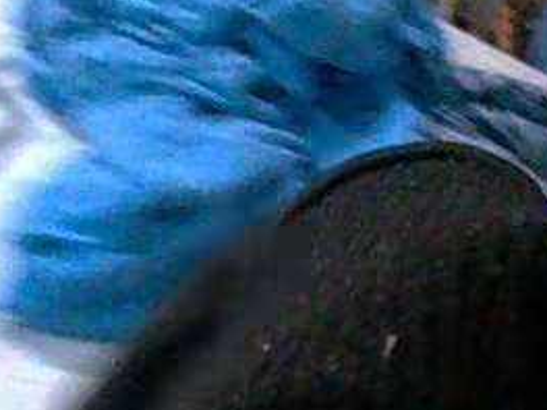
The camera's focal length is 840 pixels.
Q1. Which one's nearer, pixel 71,216 or pixel 54,32? Tell me briefly.
A1. Of pixel 54,32 and pixel 71,216, the one nearer the lens is pixel 71,216.

Q2. Which one's nearer, pixel 195,27 or pixel 67,253? Tell me briefly.
A2. Of pixel 67,253 and pixel 195,27, the one nearer the lens is pixel 67,253.

Q3. Which one's nearer, pixel 94,30 or pixel 148,110? Tell me briefly.
A3. Of pixel 148,110 and pixel 94,30, the one nearer the lens is pixel 148,110.

Q4. From this vantage point, how far off is pixel 311,129? Tell me briefly.
A4. Relative to the camera, pixel 311,129 sits at a depth of 36.6 cm.

